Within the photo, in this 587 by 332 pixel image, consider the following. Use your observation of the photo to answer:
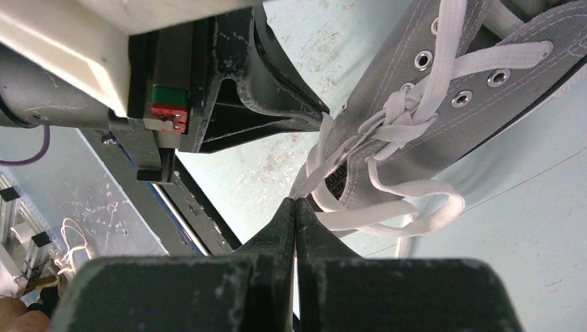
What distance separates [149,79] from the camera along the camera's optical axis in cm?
6.8

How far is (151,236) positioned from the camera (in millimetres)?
419

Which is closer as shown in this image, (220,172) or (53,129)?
(220,172)

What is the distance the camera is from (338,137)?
6.64 inches

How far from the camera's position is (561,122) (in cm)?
16.2

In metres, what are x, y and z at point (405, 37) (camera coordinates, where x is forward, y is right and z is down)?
(0.146, 0.054, -0.064)

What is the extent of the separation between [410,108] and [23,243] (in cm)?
91.9

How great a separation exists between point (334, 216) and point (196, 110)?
0.11 metres

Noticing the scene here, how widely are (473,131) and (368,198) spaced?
0.07 m

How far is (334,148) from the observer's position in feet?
0.55

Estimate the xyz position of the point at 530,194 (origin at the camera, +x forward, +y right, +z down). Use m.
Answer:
(0.180, 0.144, 0.017)

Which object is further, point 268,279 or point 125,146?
point 125,146

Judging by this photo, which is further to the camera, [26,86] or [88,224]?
[88,224]

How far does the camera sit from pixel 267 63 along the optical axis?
0.12 metres

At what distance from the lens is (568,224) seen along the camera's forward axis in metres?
0.18

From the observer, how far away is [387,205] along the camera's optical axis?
6.73 inches

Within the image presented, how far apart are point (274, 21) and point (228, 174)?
15.3cm

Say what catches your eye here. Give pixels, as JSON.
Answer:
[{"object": "lace", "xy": [324, 163]}]
